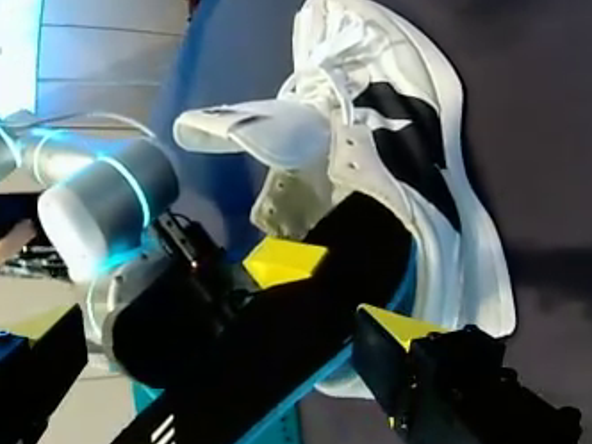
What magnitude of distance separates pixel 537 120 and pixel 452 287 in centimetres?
10.7

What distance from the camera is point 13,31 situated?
4.386 ft

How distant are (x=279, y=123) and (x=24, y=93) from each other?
2.01m

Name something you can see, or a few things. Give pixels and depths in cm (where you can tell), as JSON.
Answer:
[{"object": "insole", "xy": [241, 375]}, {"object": "shoe", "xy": [384, 116], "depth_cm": 20.4}]

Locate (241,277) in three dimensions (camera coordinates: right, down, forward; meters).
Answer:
(-0.034, 0.035, 0.236)

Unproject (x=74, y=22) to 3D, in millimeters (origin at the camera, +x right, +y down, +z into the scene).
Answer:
(-1504, -1375, 2009)

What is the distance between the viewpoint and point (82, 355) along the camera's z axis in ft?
0.32

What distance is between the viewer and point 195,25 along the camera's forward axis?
62.4 centimetres

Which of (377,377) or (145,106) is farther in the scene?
(145,106)

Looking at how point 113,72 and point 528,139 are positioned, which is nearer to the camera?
point 528,139

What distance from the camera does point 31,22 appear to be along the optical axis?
1.38 meters

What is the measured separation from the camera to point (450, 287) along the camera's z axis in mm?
179

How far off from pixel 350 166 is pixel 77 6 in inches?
111.53

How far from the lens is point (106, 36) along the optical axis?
214.3 centimetres

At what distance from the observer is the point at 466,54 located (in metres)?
0.21

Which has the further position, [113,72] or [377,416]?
[113,72]

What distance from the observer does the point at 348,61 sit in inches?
8.50

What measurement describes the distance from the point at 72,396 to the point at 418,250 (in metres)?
2.52
